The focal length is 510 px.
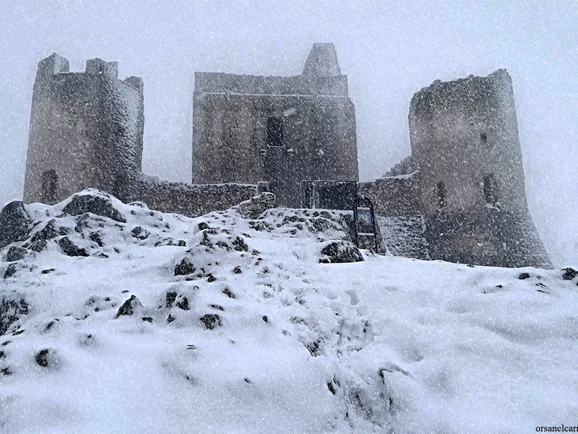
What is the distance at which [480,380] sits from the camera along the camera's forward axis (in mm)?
3677

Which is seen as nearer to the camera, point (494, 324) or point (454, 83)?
point (494, 324)

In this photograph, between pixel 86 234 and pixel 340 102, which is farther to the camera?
pixel 340 102

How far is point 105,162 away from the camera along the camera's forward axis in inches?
625

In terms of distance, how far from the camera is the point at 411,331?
439cm

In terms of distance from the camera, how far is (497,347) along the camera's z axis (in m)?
4.04

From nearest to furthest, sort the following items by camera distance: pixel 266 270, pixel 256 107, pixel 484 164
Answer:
pixel 266 270
pixel 484 164
pixel 256 107

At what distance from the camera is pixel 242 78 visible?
816 inches

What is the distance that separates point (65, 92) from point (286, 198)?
8379 mm

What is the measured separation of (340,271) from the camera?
6054 millimetres

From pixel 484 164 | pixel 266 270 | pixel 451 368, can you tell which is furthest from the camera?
pixel 484 164

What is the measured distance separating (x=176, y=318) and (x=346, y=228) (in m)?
8.78

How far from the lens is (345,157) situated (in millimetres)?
20476

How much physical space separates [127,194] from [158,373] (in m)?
13.2

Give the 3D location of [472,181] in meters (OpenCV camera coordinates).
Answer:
(5.61, -1.09, 15.56)

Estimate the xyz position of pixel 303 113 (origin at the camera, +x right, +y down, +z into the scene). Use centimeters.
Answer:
(61, -423, 2061)

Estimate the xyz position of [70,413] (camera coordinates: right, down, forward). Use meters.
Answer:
(-1.34, 1.20, 3.06)

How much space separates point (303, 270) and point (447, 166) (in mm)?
11087

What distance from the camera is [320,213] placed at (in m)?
13.2

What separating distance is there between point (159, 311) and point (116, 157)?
1259 cm

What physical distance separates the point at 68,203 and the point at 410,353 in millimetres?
7431

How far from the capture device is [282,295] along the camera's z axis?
5.26m

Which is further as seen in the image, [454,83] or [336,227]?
[454,83]
